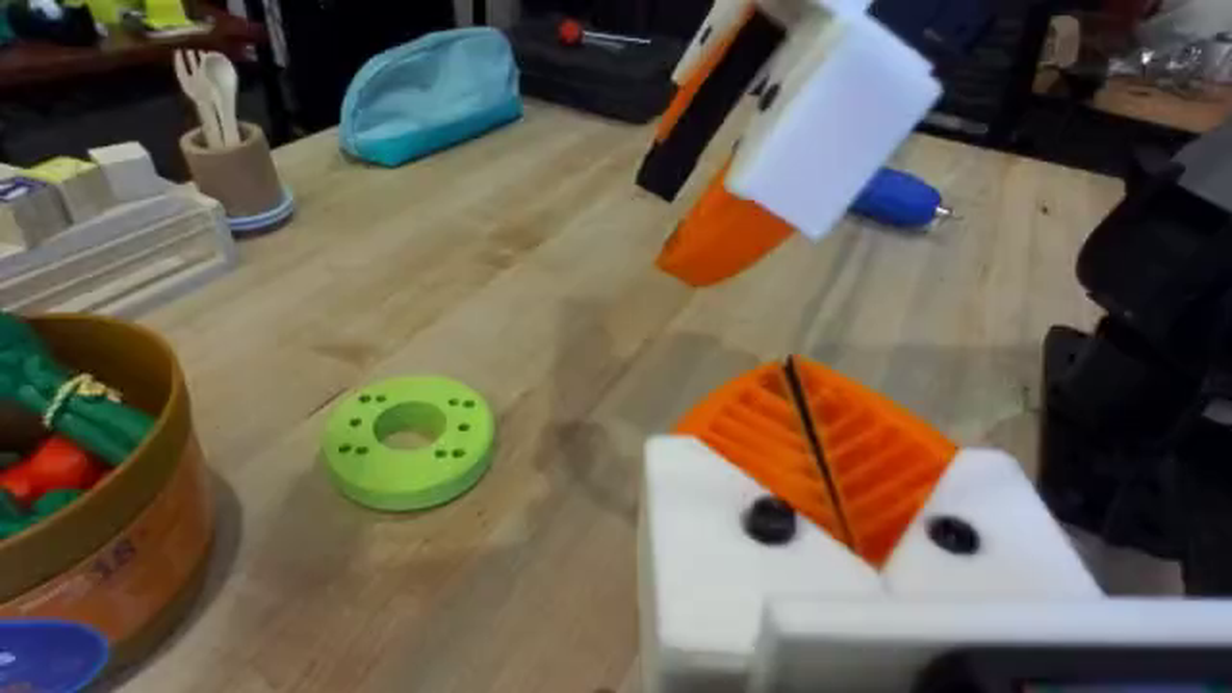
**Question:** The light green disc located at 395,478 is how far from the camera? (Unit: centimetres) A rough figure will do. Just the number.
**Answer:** 35

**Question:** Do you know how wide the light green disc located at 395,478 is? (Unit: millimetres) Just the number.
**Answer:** 85

